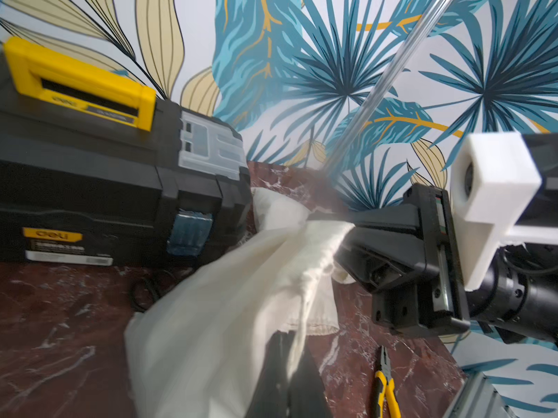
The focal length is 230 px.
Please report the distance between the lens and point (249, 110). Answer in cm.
63.1 centimeters
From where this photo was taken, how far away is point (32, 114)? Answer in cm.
24.4 centimeters
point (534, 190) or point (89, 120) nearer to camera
point (534, 190)
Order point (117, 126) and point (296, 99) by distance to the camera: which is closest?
point (117, 126)
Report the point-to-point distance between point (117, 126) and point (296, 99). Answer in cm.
50.2 centimeters
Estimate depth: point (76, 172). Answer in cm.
24.0 centimeters
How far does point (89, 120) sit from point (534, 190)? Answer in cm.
37.8 centimeters
